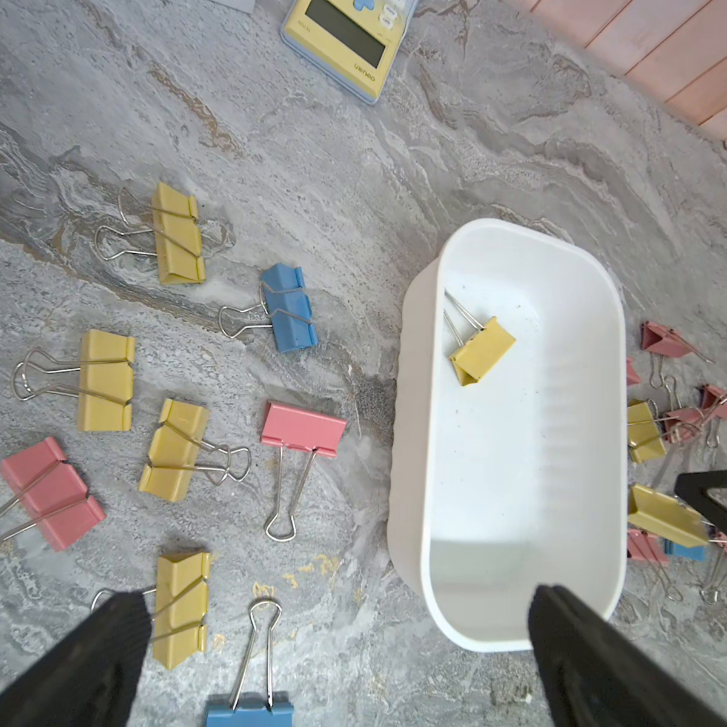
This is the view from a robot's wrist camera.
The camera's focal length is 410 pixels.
Tap the yellow calculator located at (x=346, y=34) on its right side, camera view. Does the yellow calculator located at (x=346, y=34) end up closer or farther, relative to the yellow binder clip located at (x=104, y=392)?
closer
Reading this image like a line of Arabic text, which would you reach first, the yellow binder clip located at (x=104, y=392) or the yellow calculator located at (x=346, y=34)?
the yellow calculator
Panning which way, left or right, would bring the white storage box located at (x=508, y=491) through the centre of the view before it exits?
right
